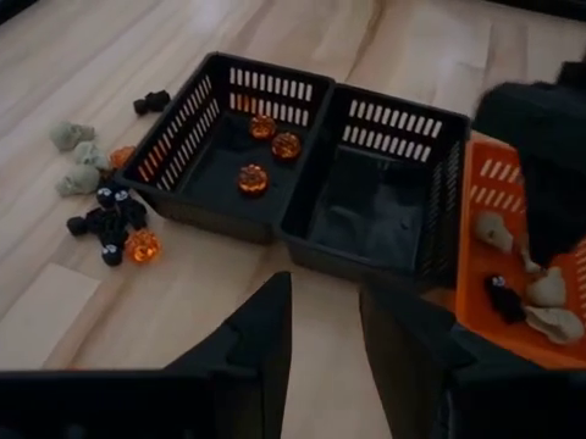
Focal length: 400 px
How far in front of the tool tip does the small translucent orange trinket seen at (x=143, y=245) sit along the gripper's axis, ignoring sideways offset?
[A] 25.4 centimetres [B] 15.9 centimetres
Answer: B
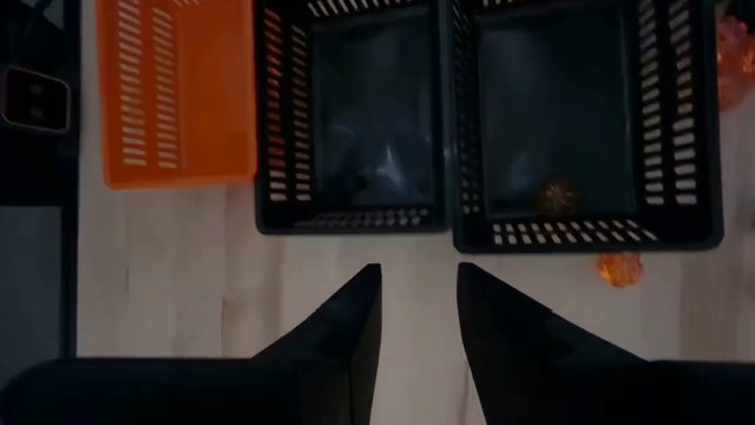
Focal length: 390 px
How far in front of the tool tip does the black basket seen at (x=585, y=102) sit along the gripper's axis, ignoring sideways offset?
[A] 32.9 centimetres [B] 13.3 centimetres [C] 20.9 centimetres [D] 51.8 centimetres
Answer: B
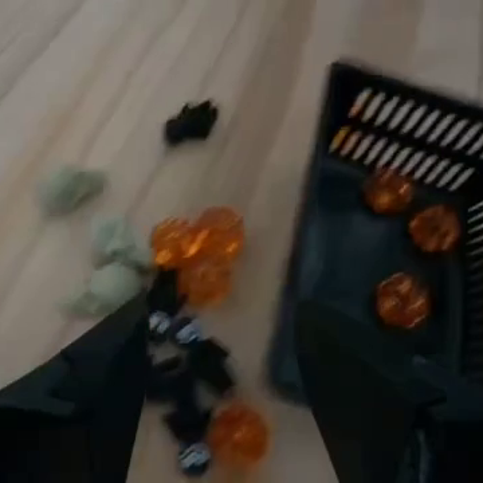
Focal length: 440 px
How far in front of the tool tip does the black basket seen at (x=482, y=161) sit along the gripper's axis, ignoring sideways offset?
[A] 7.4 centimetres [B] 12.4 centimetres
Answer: B
